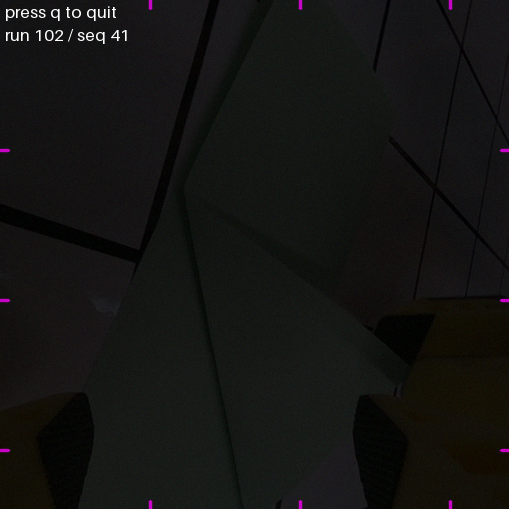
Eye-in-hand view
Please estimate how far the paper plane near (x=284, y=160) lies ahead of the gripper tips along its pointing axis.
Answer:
9.6 centimetres.
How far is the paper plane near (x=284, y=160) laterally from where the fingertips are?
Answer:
2.4 centimetres right.
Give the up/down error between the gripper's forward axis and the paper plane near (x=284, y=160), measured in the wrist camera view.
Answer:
3.3 centimetres up.
